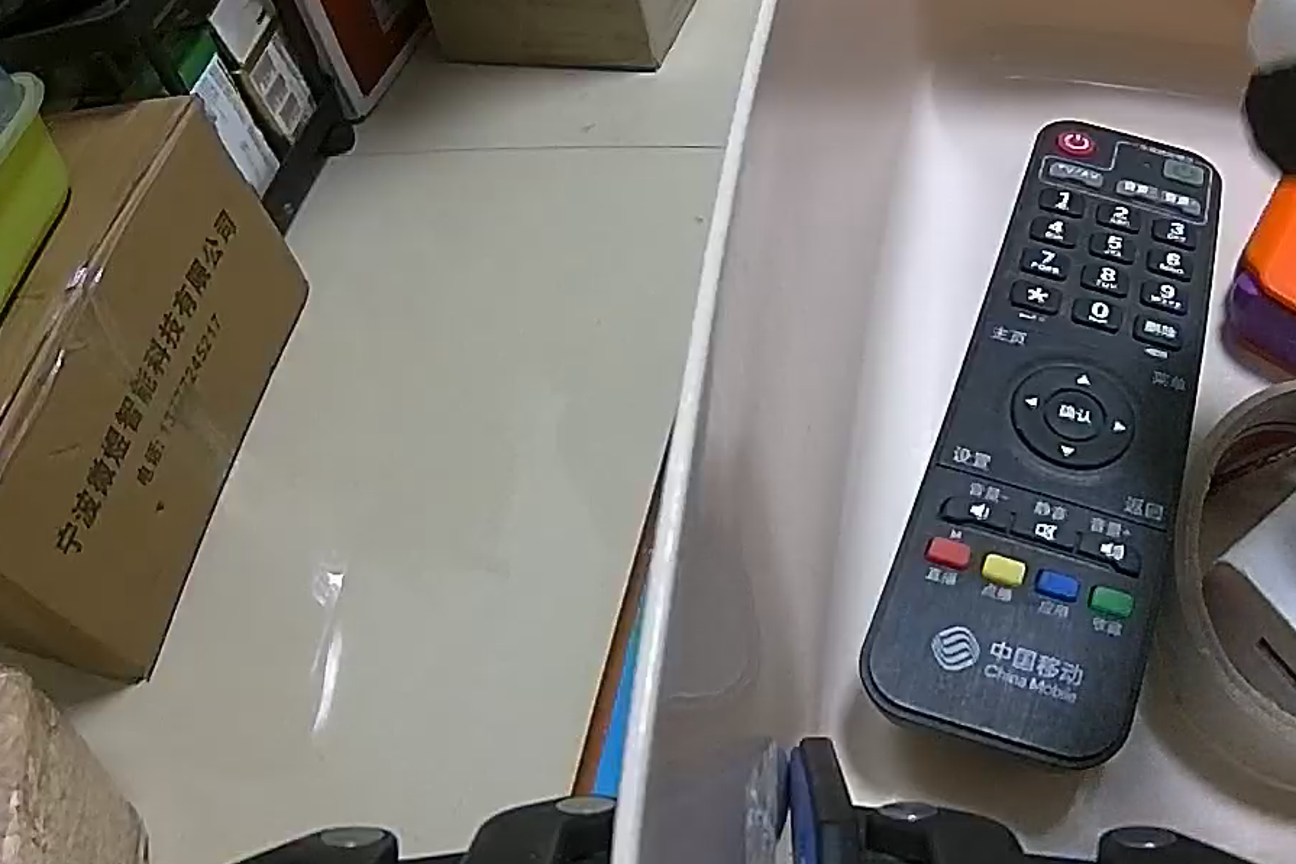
If the hand sits mid-frame, which side of it, left or right, has more room to spare because of the tape roll? left
Pulling a blind down over this picture from the top, which disappears first: the tape roll or the black remote? the black remote
